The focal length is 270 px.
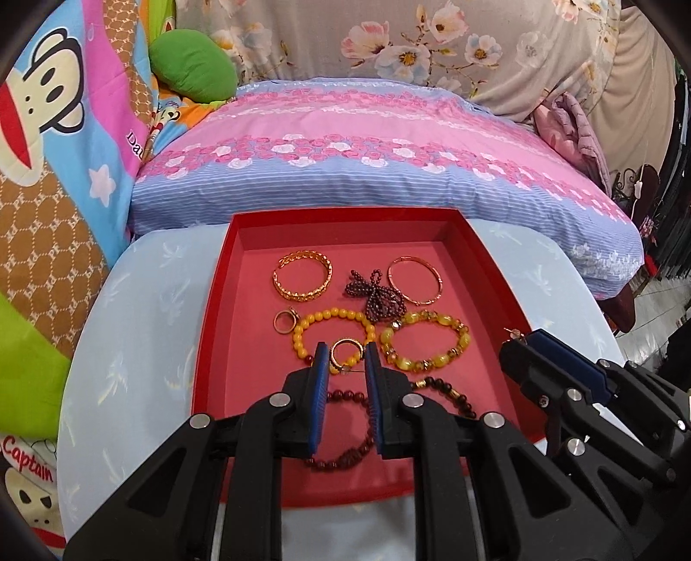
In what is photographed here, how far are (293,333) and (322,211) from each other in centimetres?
12.0

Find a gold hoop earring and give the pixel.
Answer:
[345,352]

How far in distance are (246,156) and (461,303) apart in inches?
13.98

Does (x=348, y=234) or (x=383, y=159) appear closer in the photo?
(x=348, y=234)

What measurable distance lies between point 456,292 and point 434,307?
0.035 meters

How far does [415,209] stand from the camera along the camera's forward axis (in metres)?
0.264

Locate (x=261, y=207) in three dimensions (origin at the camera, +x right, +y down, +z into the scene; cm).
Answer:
(-11.6, -10.1, 34.6)

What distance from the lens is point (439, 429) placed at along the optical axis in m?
0.063

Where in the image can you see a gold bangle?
(302, 276)

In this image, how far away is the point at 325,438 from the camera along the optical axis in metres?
0.161

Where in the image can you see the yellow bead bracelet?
(299, 331)

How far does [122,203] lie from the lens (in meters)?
0.279

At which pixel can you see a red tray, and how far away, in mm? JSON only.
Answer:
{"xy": [216, 310], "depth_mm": 183}

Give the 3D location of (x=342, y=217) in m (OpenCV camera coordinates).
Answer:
(-0.003, -0.064, 0.262)

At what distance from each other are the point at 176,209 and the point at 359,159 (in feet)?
0.923

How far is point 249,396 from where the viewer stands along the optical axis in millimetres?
177

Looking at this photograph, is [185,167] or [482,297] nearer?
[482,297]

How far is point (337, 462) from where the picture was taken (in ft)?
0.482

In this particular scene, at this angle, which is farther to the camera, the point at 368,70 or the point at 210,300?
the point at 368,70

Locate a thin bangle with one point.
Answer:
(414, 280)

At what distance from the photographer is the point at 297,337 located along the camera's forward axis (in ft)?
0.682

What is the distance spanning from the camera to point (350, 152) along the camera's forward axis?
0.381m
